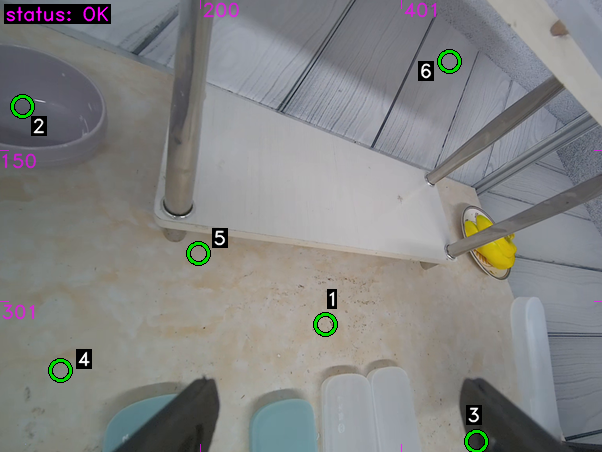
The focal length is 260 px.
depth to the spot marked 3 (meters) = 0.071
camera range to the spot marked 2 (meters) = 0.312
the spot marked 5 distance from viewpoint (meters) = 0.345
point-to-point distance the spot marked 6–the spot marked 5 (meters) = 0.534
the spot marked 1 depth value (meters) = 0.377
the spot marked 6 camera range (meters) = 0.475
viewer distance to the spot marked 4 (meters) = 0.254
